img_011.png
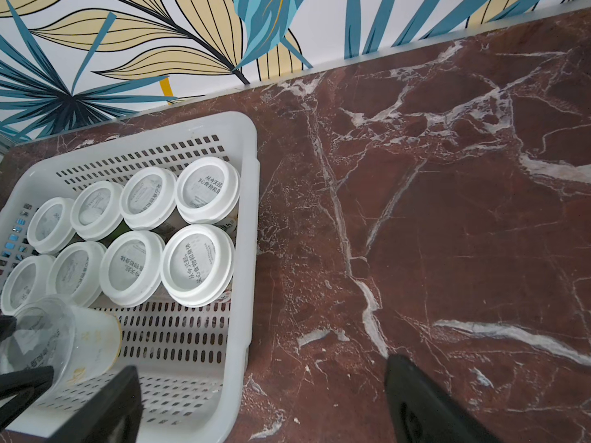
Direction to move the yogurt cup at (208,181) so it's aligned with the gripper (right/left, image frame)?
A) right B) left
A
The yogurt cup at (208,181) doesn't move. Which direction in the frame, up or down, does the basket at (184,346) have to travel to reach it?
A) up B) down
A
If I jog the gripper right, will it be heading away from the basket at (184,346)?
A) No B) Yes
B
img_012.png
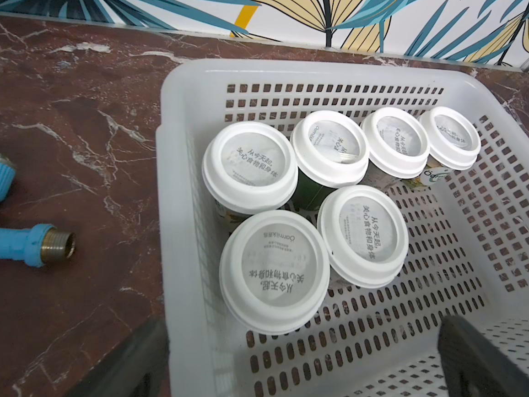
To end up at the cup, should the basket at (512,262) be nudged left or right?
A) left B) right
A
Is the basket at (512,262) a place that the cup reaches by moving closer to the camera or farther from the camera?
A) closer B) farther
B
